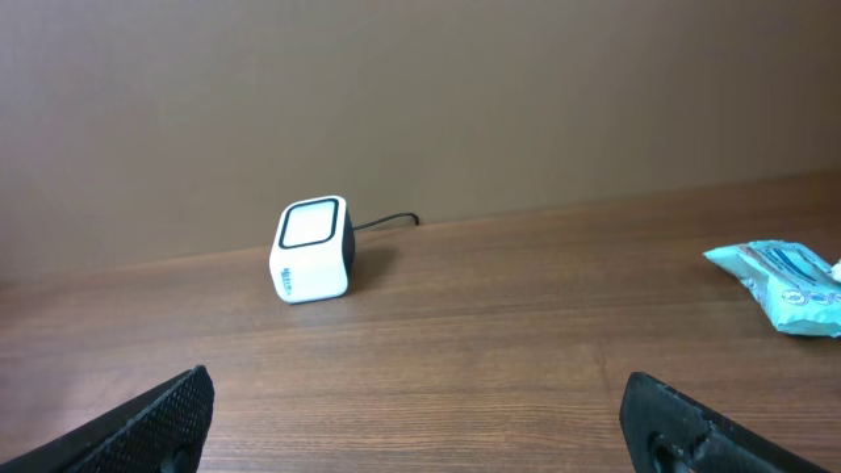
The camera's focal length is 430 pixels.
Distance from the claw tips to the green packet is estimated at 37.9cm.
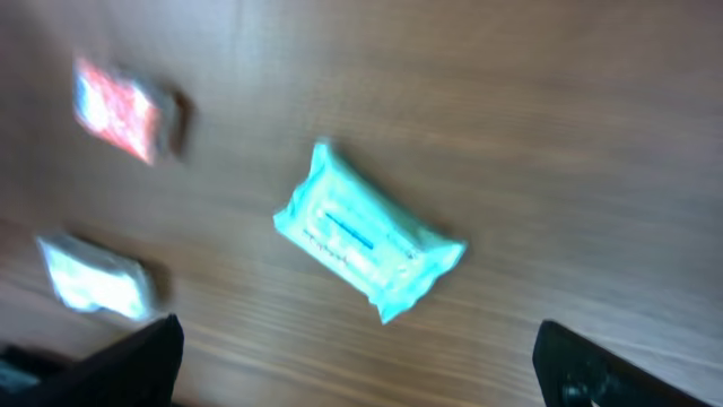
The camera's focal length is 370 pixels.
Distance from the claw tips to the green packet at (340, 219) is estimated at 17.6cm.
